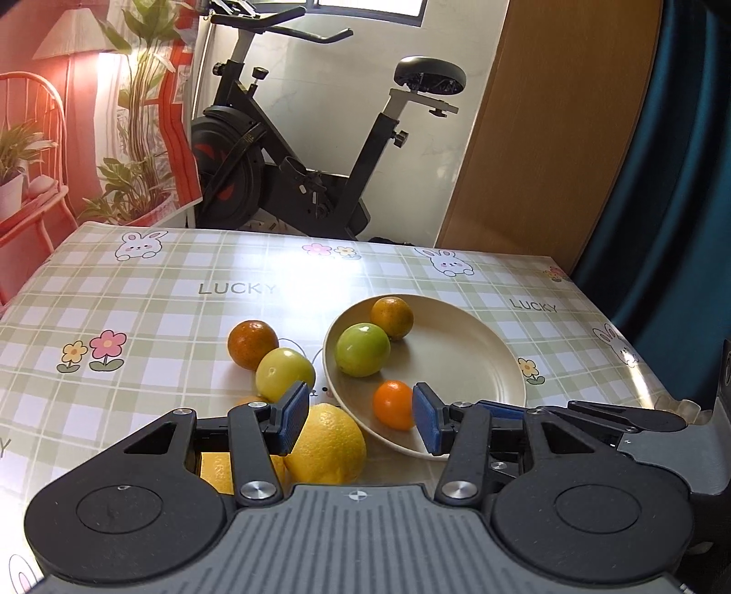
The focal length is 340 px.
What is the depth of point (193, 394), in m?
0.25
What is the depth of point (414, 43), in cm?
90.6
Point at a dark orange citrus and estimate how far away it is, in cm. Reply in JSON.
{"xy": [252, 344], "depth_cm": 26.1}
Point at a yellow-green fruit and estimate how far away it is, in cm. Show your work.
Position in the image: (284, 373)
Edges: (255, 381), (312, 364)
Apparent size = √((312 − 255)² + (381 − 364)²) = 59 px
Physical size ≈ 4.5 cm
Depth = focal length × physical size ÷ apparent size = 340 × 4.5 ÷ 59 = 25.9 cm
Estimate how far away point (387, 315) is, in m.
0.32
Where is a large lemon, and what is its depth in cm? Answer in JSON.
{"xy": [331, 446], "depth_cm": 19.0}
